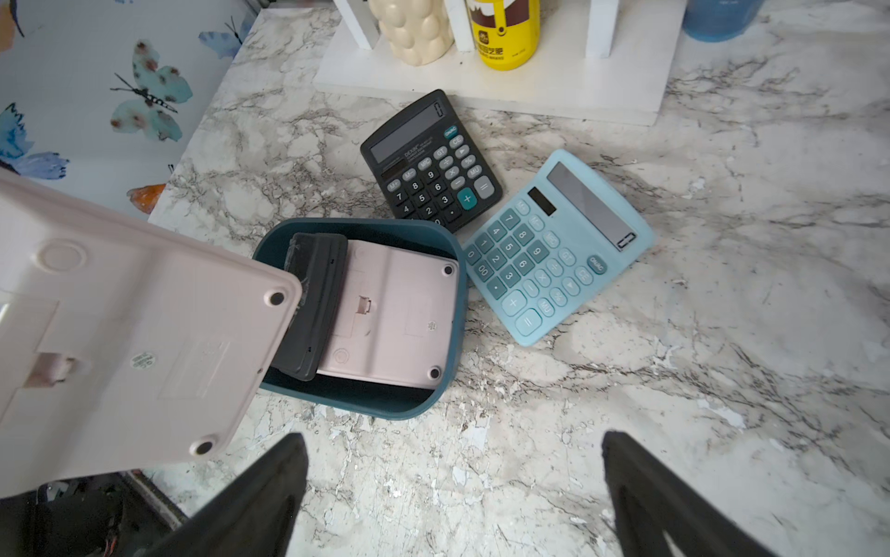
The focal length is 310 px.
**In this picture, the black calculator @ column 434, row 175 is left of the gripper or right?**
Left

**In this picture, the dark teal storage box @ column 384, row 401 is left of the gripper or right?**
Left

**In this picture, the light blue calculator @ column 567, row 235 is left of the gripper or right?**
Right

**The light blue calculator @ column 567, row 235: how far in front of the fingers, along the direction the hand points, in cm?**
About 21.6 cm

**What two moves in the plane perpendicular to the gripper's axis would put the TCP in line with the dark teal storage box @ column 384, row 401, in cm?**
Left 5.5 cm; down 12.1 cm

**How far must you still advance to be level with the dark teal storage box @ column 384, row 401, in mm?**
About 132 mm

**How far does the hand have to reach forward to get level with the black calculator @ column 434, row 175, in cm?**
About 30.0 cm

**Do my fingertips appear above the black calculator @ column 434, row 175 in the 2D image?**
No

